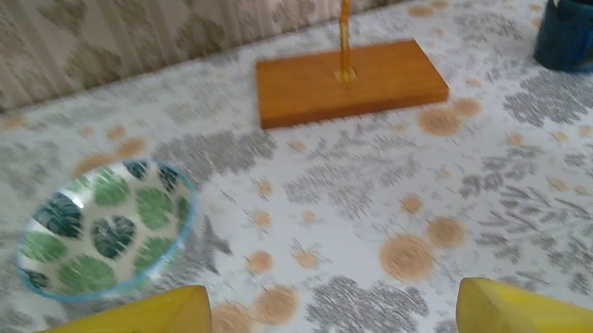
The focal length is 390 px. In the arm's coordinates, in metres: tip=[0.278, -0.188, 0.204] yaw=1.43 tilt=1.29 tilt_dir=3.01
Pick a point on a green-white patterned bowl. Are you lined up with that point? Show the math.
Green-white patterned bowl: pixel (106, 229)
Spot straight below the gripper: below the image
Gap right in the image ~ -0.196 m
Gap up in the image ~ 0.157 m
Image right, in the arm's axes = (cos(yaw), sin(yaw)) = (cos(1.43), sin(1.43)) = (0.140, 0.990)
Image up, in the arm's axes = (-sin(yaw), cos(yaw)) = (-0.990, 0.140)
Move = gap right * image right + gap up * image up = -0.196 * (0.140, 0.990) + 0.157 * (-0.990, 0.140) = (-0.183, -0.172) m
Target = tip + move = (0.278, -0.188) + (-0.183, -0.172) = (0.095, -0.360) m
Distance to move = sqrt((-0.183)**2 + (-0.172)**2) = 0.251 m
Lined up (within 0.02 m)? 0.251 >= 0.02, so no
